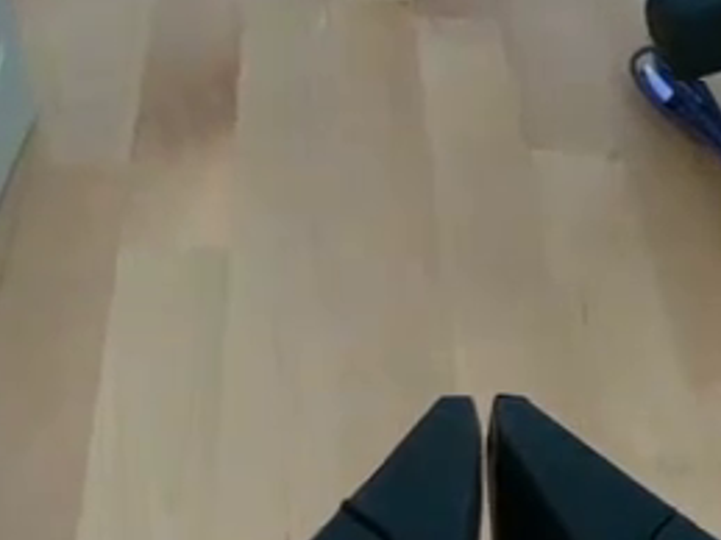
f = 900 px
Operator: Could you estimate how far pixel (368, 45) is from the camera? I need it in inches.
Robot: 18.8 in
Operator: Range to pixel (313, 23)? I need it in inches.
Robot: 19.2 in
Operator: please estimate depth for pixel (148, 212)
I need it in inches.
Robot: 16.0 in
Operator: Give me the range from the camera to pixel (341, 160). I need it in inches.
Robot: 16.9 in
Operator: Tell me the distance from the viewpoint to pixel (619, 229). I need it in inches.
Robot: 16.1 in
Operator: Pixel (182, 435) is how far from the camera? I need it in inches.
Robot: 13.5 in
